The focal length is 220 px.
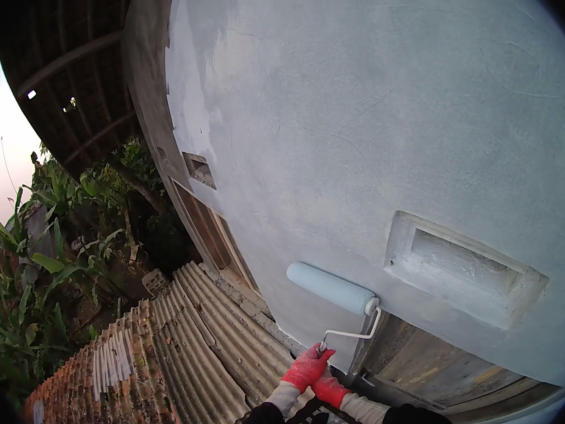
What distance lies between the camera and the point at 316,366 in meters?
0.407

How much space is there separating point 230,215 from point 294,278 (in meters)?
0.349

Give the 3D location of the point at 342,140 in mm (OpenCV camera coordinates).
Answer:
(80, -97, 274)

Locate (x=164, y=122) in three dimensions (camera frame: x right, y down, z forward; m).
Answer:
(-0.557, -0.428, 0.852)

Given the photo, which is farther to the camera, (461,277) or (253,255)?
(253,255)

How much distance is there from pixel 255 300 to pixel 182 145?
4.499ft

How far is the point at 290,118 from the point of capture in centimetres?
31.9

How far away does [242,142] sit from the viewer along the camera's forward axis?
456 millimetres

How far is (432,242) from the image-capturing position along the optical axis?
0.319 meters

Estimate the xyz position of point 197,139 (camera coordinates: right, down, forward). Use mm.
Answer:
(-278, -239, 642)

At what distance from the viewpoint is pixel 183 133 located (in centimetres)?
73.1

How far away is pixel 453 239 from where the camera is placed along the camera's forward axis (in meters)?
0.236

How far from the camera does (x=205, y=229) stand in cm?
176.1

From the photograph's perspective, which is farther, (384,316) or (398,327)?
(398,327)

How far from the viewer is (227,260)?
200.5 cm

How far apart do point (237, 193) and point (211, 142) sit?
164mm

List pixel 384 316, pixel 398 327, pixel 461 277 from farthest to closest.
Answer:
pixel 398 327 > pixel 384 316 > pixel 461 277

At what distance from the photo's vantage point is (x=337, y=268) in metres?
0.441

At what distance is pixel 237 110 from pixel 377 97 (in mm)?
294

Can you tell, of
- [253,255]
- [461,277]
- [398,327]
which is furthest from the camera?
[253,255]

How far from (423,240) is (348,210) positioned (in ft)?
0.514

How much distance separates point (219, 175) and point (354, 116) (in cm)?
49.1

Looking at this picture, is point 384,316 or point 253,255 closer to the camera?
point 384,316
